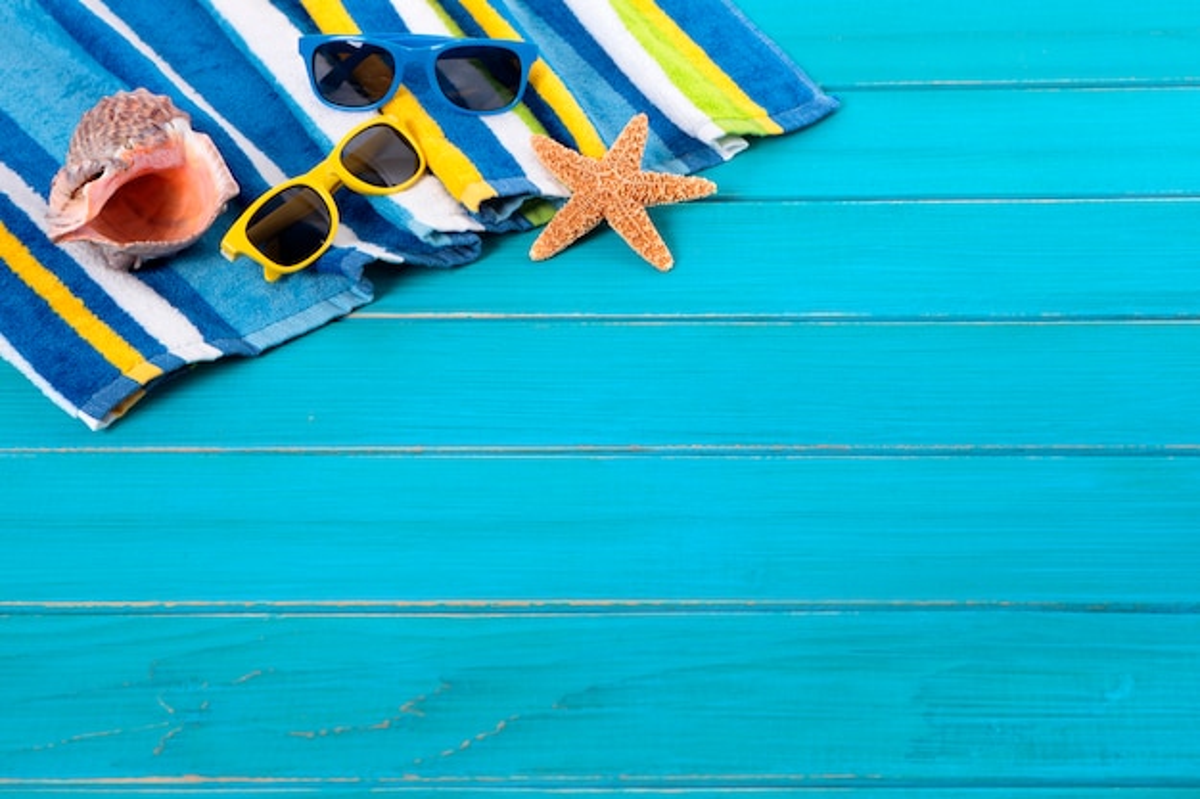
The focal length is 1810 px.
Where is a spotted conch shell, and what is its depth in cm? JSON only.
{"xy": [138, 181], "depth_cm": 110.2}
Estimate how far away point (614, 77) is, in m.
1.200
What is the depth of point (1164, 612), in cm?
99.6
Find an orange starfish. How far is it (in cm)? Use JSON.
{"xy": [612, 194], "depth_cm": 110.0}
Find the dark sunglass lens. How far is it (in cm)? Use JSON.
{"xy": [480, 77], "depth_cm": 116.4}
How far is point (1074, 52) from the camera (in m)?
1.208
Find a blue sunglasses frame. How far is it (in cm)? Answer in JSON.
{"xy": [418, 58], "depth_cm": 114.1}
